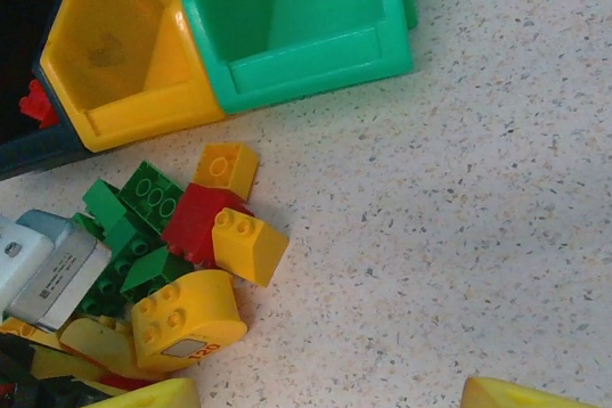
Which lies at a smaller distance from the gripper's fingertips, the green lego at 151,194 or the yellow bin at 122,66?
The green lego.
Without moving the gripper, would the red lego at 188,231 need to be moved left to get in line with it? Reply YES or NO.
NO.
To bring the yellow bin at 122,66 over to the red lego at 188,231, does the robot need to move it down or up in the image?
Down.
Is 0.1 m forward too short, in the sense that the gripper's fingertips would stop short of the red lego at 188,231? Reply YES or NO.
YES.
